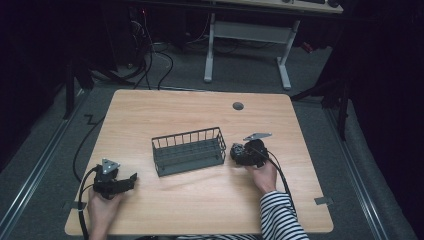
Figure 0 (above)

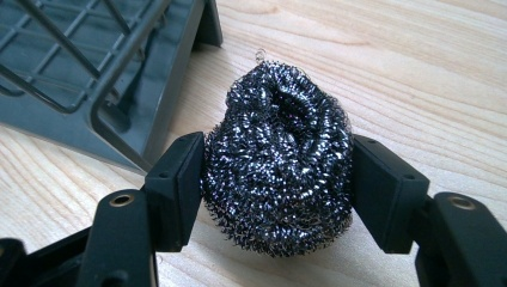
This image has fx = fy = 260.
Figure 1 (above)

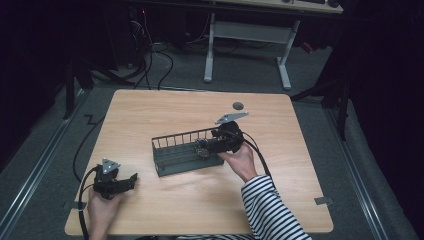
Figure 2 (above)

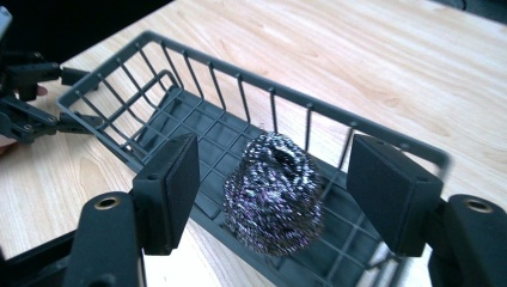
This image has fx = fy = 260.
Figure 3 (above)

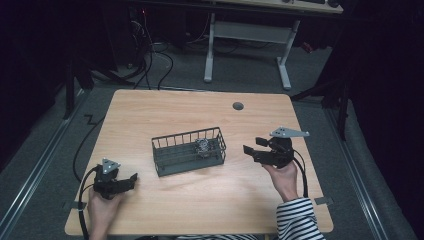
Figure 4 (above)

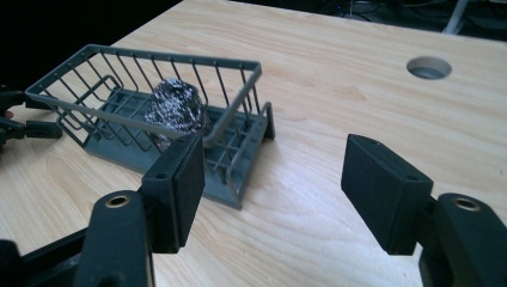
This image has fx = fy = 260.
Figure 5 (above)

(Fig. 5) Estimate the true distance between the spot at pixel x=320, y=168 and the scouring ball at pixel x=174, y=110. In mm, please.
152 mm.
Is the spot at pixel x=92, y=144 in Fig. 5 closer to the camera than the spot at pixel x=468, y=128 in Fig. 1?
No.
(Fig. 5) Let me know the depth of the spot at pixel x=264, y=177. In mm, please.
270 mm.
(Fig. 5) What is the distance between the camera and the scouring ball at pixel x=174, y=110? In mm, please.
221 mm.
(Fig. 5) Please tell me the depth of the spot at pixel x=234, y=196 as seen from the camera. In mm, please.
233 mm.
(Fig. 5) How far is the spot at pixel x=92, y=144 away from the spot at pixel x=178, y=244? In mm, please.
313 mm.
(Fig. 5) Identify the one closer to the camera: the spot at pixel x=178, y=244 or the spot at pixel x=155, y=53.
The spot at pixel x=178, y=244.
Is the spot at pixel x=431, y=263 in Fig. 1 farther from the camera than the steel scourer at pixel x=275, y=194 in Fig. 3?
No.
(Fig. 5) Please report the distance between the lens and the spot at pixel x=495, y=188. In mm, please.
224 mm.
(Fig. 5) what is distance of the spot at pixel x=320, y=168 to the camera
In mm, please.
265 mm.
